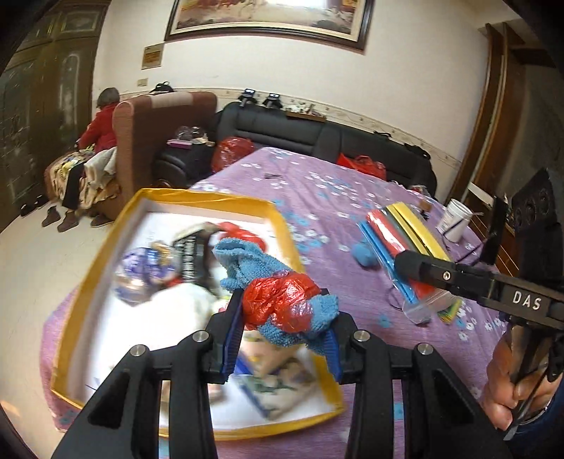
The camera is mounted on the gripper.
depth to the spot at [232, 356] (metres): 0.077
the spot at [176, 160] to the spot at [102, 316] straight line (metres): 1.265
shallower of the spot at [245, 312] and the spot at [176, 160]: spot at [245, 312]
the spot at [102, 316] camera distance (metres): 0.156
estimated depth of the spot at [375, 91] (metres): 1.371
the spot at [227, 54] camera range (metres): 1.376
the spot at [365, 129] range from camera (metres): 1.571
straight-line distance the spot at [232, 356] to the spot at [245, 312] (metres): 0.027
